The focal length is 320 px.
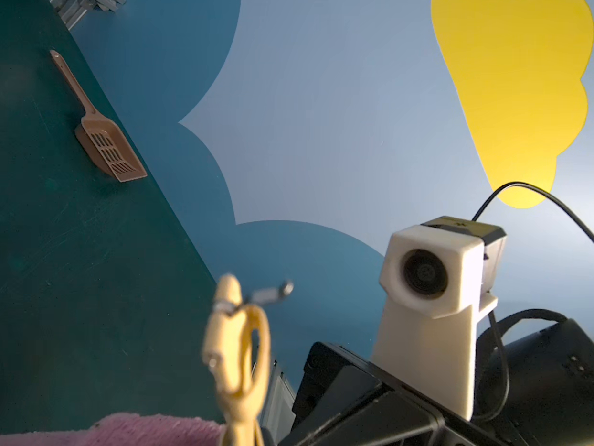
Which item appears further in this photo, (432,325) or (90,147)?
(90,147)

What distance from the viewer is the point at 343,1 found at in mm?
541

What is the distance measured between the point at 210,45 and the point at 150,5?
4.81 inches

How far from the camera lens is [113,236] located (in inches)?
15.63

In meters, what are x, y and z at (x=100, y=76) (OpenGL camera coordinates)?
(-0.373, 0.257, -0.578)

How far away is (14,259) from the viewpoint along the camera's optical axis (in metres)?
0.26

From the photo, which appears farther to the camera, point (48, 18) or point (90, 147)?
point (48, 18)

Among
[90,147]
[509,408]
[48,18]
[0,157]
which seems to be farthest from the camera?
[48,18]

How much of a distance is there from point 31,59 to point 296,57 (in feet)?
1.28

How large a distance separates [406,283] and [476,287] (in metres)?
0.03

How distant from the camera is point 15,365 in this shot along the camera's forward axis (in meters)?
0.22

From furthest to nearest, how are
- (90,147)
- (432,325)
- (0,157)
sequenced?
(90,147) > (0,157) > (432,325)

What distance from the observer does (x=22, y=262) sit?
0.27 meters

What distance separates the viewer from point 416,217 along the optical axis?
0.61m

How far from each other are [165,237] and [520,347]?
0.47 meters

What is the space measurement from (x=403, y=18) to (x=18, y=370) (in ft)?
2.09

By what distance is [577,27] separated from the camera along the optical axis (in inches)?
21.03

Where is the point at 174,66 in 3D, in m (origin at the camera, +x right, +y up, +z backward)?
(-0.223, 0.260, -0.572)

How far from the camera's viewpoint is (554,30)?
1.758 ft

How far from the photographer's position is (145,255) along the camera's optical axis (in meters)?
0.44

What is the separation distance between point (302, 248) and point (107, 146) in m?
0.38

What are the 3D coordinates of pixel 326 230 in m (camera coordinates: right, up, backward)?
(0.051, -0.017, -0.624)

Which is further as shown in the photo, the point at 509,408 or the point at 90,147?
the point at 90,147
